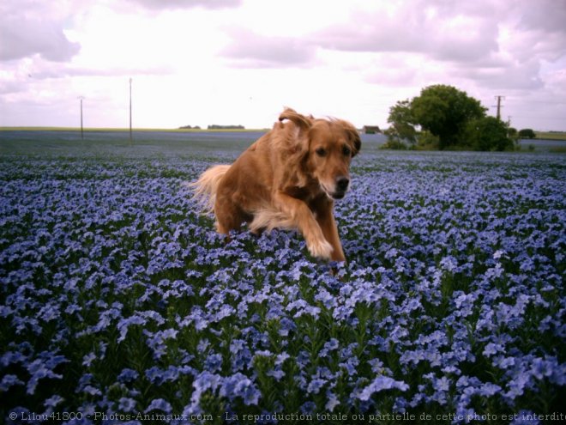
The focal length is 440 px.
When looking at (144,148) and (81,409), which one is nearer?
(81,409)

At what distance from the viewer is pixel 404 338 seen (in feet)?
9.51

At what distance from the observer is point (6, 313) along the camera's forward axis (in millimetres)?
2900

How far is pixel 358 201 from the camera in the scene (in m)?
8.73

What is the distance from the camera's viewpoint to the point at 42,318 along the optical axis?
10.2 ft

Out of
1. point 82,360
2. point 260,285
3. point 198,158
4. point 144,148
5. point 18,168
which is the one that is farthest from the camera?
point 144,148

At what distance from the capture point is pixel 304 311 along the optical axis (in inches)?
116

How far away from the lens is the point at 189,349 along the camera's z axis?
2.74 m

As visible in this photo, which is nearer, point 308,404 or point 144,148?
point 308,404

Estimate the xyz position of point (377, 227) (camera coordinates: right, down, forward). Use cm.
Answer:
(131, 21, 605)

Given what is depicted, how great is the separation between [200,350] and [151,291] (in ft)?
3.66

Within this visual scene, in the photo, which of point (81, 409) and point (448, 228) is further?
point (448, 228)

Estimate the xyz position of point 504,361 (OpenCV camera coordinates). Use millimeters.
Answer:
(1156, 778, 2287)

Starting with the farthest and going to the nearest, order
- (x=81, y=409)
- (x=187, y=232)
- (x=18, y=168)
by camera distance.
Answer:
(x=18, y=168)
(x=187, y=232)
(x=81, y=409)

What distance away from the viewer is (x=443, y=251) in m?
5.04

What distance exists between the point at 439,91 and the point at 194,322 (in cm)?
6570

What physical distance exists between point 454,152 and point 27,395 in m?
48.0

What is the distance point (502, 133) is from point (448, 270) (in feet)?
189

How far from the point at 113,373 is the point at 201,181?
17.4 ft

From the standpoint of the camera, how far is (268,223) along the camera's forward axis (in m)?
5.80

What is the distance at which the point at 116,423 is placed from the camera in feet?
6.68

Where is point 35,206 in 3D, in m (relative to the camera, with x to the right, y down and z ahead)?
(-4.16, -0.10, 7.38)

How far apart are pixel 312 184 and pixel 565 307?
9.99ft
